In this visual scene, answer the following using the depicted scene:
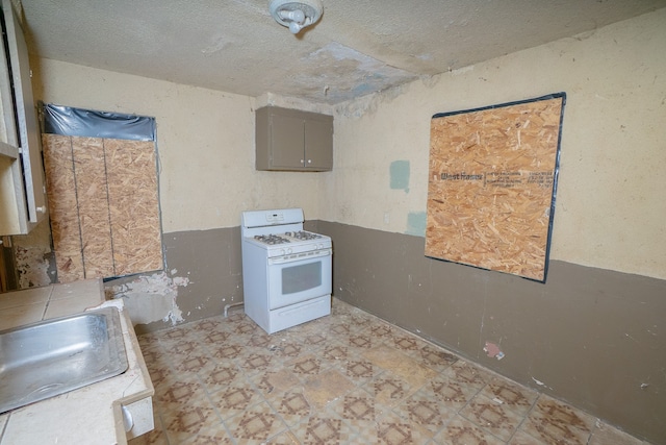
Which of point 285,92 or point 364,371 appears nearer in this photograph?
point 364,371

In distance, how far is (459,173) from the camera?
8.13 feet

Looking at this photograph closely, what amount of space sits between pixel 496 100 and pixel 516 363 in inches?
78.3

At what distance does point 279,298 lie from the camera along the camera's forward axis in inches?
118

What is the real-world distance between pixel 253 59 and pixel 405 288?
2.45m

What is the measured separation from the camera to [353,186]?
139 inches

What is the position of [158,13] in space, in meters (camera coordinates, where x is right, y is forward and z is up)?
(-0.96, 1.66, 1.16)

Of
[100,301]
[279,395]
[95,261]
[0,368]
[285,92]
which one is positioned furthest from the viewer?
[285,92]

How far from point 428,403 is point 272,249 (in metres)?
1.79

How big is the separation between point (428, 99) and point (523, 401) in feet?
8.09

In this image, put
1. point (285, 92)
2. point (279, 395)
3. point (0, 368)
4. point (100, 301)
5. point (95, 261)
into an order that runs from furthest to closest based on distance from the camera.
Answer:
point (285, 92) > point (95, 261) > point (279, 395) > point (100, 301) > point (0, 368)

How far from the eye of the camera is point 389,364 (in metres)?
2.52

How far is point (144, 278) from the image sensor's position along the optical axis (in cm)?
289

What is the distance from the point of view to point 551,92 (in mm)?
1990

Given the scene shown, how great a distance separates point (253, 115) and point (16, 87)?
7.29 feet

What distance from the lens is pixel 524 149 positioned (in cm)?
210

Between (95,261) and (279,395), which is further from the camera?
(95,261)

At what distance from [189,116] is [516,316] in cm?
338

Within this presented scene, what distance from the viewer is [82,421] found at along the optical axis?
2.99 ft

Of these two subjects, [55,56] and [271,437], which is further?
[55,56]

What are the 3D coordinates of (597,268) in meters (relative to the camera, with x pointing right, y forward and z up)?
(1.66, 1.88, -0.29)

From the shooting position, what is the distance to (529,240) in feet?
7.01

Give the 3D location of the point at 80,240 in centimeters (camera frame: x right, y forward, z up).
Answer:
(-214, 254, -15)
